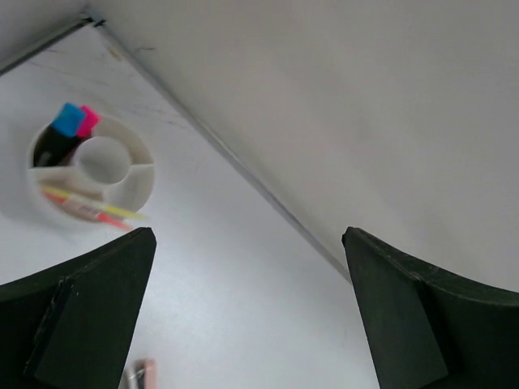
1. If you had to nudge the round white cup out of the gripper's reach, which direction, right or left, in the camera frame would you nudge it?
Left.
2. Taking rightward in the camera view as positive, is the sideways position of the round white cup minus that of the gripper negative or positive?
Negative.
